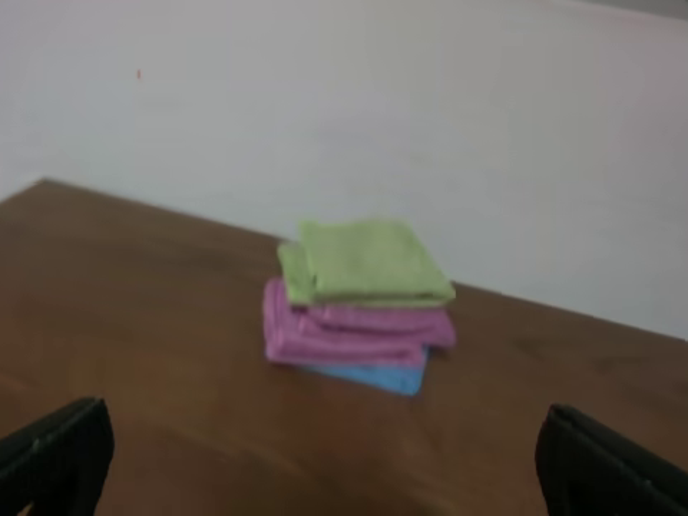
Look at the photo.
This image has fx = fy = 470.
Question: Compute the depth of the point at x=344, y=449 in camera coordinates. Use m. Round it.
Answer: 0.40 m

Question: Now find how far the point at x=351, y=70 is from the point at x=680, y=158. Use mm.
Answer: 422 mm

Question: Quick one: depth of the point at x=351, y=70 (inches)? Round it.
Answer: 24 in

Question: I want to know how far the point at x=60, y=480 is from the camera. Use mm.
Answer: 77 mm

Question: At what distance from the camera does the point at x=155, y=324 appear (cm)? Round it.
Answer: 48 cm

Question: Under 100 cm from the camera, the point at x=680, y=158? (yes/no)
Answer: yes

